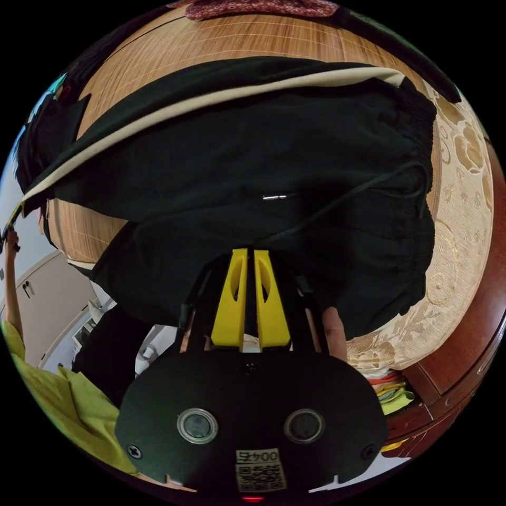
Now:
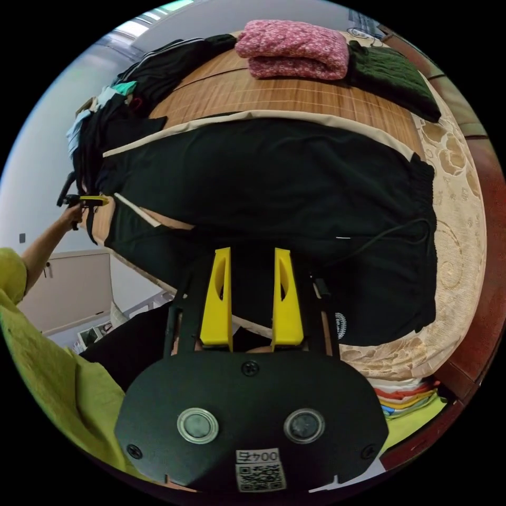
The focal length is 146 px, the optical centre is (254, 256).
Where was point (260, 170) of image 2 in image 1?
[174, 145]
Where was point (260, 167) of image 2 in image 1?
[174, 141]
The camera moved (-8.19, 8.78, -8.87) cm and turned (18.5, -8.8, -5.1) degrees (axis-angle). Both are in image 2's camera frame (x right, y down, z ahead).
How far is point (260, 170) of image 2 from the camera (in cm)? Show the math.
Match in image 1: (174, 145)
Lens distortion: too large to triangulate
Depth by eye ≈ 28.8 cm
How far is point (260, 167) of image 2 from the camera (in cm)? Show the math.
Match in image 1: (174, 141)
Lens distortion: too large to triangulate
Depth by eye ≈ 28.8 cm
